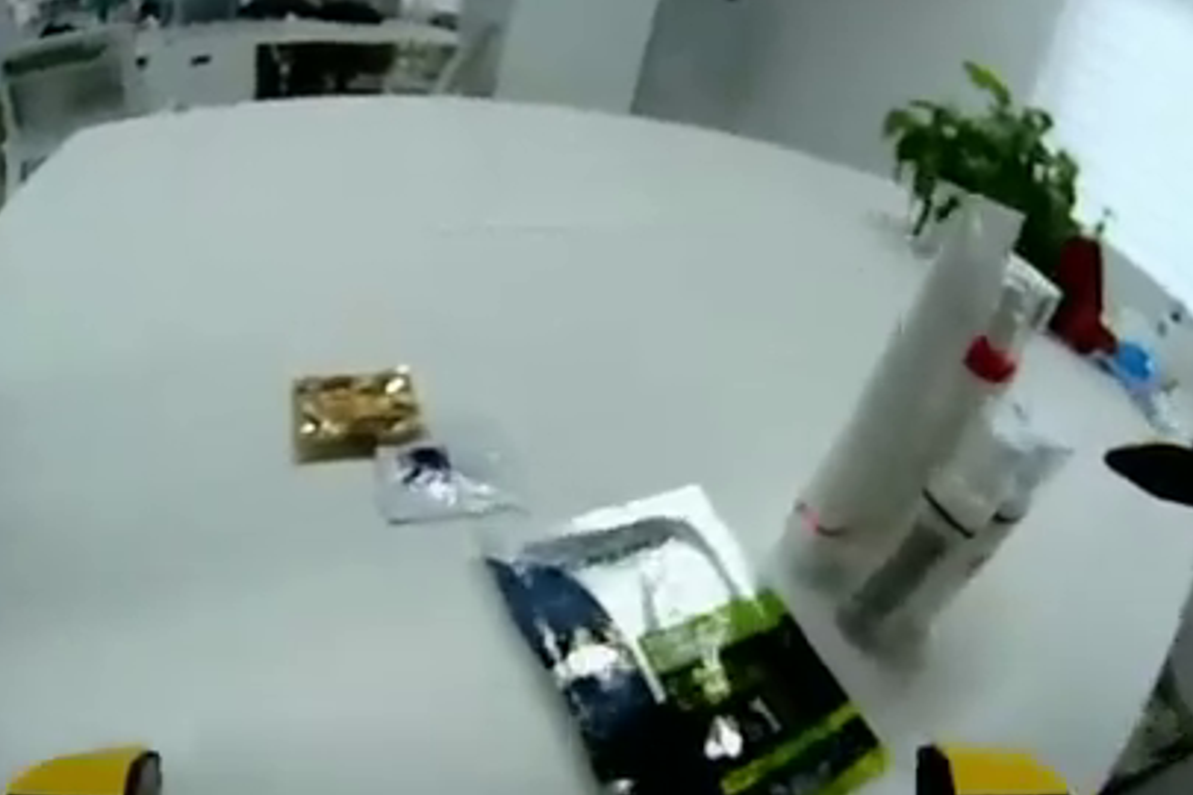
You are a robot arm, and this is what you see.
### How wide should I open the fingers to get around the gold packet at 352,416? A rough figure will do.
Looks like 7 cm.

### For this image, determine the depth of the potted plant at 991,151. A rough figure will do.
67 cm from the camera.

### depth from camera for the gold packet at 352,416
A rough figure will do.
The gold packet at 352,416 sits about 30 cm away.

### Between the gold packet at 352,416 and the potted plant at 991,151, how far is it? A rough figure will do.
Roughly 98 cm in a straight line.

